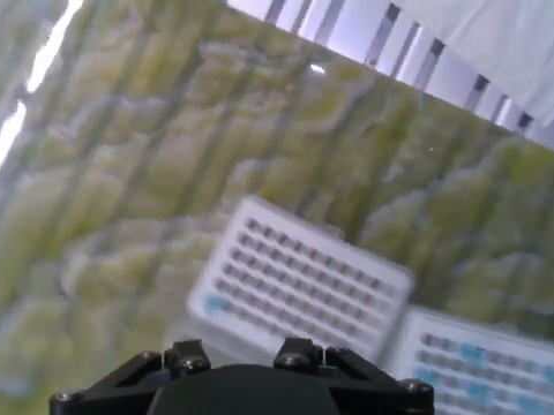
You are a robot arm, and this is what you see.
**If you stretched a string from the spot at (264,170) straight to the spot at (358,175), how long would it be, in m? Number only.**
0.068

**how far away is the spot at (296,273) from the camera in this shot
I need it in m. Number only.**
0.375

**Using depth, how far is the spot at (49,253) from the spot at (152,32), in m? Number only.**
0.176

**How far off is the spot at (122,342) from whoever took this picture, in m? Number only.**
0.368

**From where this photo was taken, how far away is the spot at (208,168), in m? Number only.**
0.374

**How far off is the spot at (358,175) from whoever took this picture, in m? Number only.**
0.379

